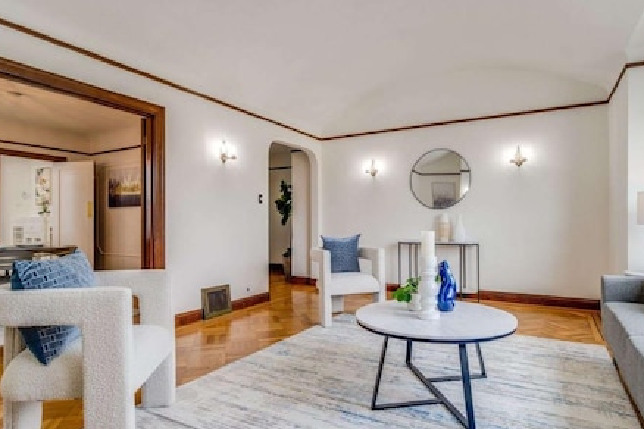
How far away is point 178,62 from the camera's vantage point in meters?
3.82

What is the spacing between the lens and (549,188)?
458 cm

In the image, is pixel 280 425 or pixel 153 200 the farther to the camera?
pixel 153 200

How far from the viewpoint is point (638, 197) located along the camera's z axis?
3.08 metres

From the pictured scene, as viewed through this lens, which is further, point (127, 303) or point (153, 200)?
point (153, 200)

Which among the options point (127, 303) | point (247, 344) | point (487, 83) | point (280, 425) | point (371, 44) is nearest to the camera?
point (127, 303)

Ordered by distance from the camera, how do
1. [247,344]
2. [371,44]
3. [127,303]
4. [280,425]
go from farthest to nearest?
1. [371,44]
2. [247,344]
3. [280,425]
4. [127,303]

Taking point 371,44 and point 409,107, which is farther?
point 409,107

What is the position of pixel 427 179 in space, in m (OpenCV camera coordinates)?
(1.44, -0.46, 5.31)

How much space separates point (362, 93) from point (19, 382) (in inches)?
194

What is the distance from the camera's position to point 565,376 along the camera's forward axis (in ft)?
7.79

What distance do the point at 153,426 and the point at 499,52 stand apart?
453 centimetres

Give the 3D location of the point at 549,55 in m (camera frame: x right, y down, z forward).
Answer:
(2.36, -1.64, 4.05)

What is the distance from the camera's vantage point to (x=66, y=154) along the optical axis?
21.7 ft

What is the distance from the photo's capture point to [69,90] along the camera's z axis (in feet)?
10.3

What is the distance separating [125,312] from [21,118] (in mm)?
5751

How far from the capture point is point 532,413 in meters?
1.93

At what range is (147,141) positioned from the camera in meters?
3.76

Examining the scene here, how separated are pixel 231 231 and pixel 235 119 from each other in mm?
1308

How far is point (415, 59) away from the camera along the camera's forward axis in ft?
14.8

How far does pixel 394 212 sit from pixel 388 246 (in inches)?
19.3

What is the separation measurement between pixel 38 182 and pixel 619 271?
25.2 ft

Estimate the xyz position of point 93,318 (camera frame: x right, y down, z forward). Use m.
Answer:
(-0.84, 0.39, 1.47)
